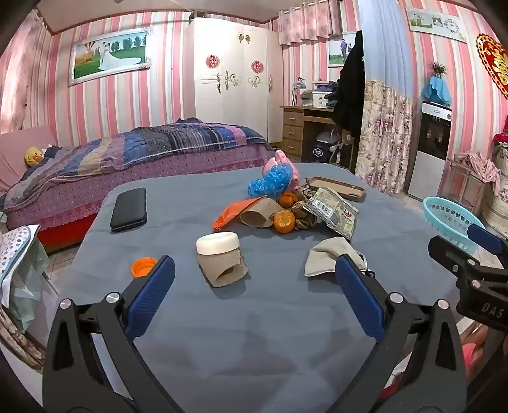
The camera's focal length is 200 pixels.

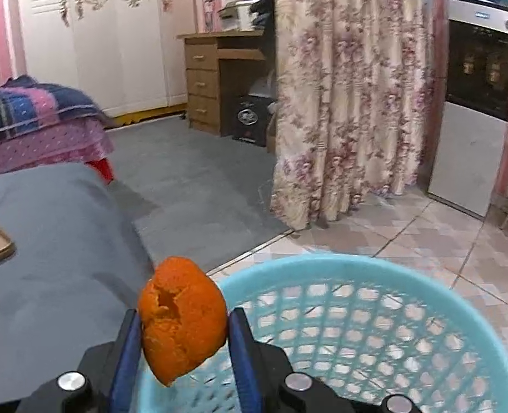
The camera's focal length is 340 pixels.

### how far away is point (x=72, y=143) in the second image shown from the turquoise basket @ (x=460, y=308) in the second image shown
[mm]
Approx. 1303 millimeters

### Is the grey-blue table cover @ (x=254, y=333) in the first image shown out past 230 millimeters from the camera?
No

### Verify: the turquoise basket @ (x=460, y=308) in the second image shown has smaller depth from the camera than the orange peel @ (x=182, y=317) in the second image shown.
No

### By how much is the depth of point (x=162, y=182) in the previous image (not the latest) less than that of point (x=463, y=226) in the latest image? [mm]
884 millimeters

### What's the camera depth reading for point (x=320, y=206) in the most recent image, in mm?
Approx. 1225 millimeters

